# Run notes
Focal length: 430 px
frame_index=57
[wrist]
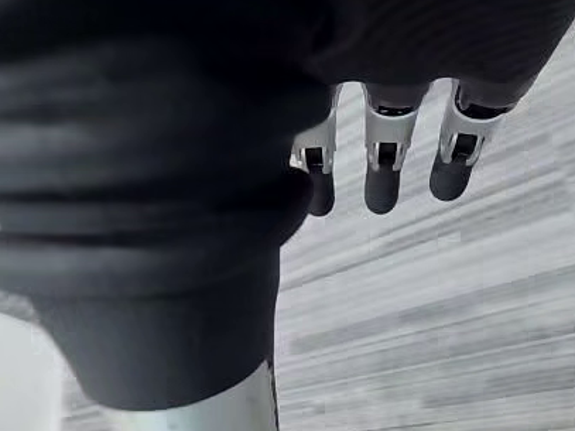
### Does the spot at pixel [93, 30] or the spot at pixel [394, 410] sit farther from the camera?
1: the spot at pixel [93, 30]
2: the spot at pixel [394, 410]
2

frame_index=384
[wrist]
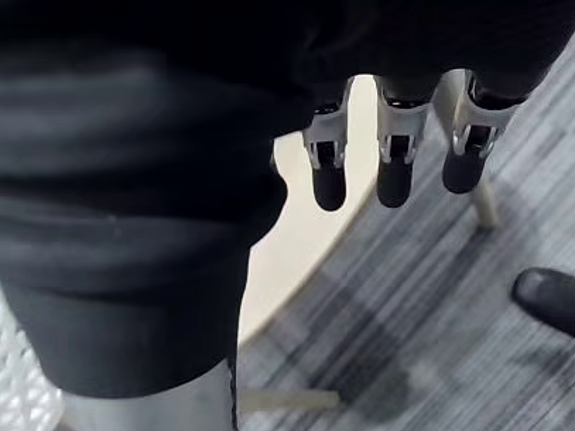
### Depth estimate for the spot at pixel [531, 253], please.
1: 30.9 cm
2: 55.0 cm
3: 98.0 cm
2

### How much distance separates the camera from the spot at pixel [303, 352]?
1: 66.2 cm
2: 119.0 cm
1

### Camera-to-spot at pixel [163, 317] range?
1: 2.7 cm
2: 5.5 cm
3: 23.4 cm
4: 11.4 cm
2

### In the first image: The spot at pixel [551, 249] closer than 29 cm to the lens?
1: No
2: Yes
1

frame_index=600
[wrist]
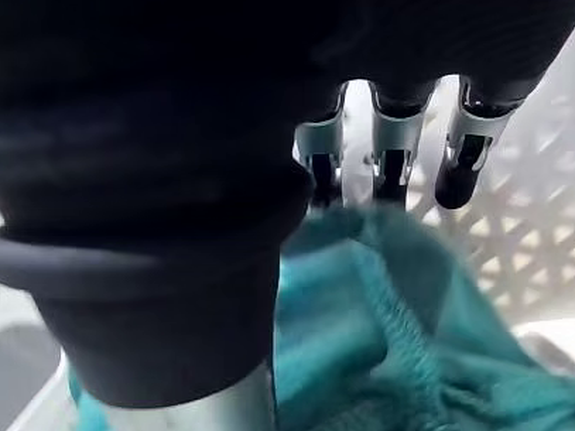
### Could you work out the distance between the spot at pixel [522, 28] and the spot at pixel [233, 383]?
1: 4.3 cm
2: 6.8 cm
2

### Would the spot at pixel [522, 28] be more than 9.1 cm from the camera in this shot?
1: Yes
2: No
2

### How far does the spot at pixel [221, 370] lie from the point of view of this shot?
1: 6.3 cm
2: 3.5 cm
1

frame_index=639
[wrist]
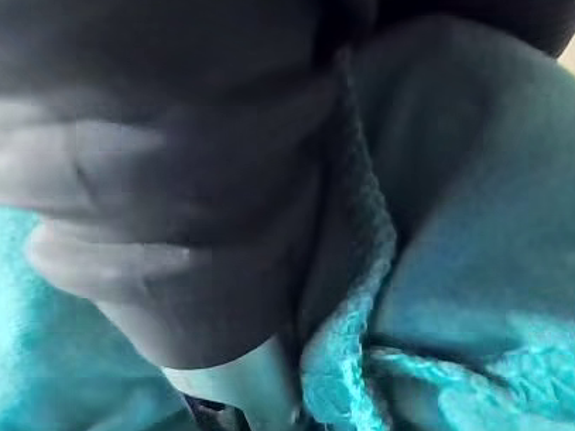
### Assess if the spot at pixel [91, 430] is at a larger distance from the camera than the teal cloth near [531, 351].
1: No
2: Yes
2

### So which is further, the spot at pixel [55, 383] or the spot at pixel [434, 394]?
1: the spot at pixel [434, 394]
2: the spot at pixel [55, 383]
2

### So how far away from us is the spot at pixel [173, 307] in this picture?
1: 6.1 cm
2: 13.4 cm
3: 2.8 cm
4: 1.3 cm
1

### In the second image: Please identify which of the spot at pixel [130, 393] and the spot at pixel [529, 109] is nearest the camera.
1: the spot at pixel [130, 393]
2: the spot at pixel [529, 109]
1

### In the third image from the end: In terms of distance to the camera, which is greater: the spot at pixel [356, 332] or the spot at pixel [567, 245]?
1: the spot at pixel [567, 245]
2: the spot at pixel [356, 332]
2

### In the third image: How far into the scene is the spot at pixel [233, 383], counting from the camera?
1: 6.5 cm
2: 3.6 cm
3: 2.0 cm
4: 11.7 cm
1

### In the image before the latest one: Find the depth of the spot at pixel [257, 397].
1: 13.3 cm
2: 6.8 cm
2

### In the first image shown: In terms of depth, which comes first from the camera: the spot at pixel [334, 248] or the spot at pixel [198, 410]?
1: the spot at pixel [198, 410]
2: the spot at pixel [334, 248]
1

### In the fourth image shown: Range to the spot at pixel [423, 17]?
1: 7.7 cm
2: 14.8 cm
1

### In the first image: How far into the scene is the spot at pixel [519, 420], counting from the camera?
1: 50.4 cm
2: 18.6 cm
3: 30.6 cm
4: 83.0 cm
1

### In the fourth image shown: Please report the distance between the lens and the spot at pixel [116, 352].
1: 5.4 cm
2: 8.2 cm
2

